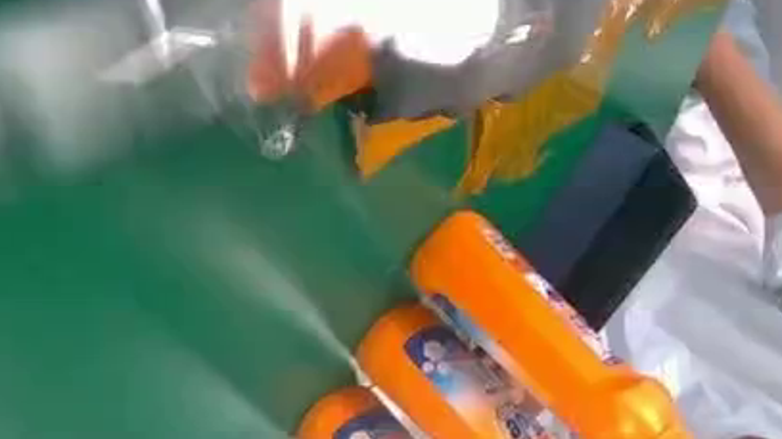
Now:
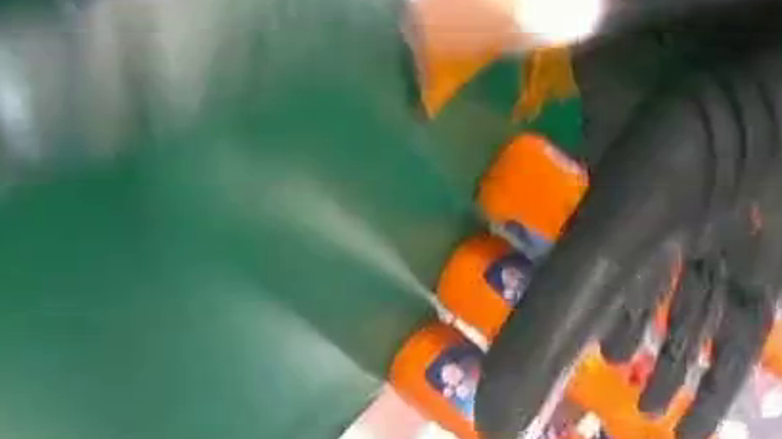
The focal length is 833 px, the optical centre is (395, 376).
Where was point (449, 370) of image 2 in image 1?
[358, 437]
